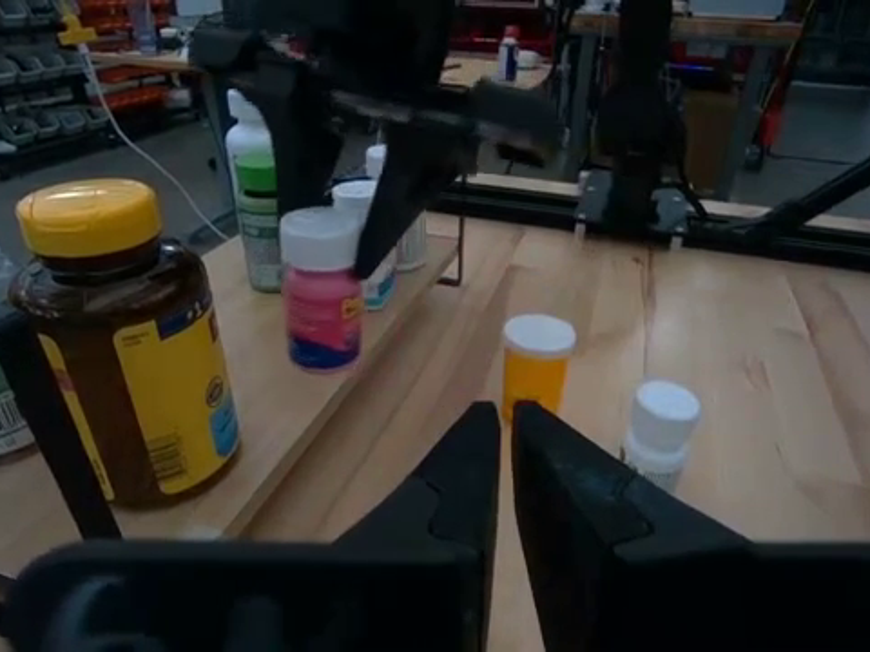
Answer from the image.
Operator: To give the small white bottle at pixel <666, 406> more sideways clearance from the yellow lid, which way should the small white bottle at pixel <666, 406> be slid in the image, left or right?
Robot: right
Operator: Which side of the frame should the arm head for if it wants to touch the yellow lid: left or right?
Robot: left
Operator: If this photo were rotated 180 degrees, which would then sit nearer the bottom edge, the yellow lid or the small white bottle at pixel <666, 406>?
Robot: the yellow lid
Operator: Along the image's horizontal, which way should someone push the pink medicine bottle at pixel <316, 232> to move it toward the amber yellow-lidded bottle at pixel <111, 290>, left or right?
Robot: left
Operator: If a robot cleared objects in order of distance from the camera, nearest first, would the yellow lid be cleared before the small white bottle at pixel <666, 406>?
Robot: yes
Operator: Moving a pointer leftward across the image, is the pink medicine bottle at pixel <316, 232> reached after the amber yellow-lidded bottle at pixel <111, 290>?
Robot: no
